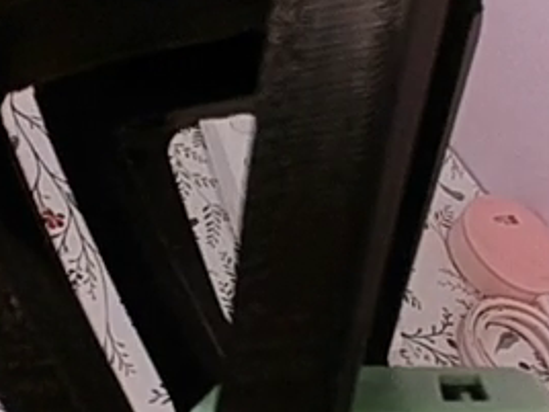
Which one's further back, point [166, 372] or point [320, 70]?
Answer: Point [166, 372] is the farther one.
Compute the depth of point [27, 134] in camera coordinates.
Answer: The camera is 487 millimetres from point [27, 134].
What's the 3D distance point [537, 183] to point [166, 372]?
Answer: About 548 millimetres, straight-line.
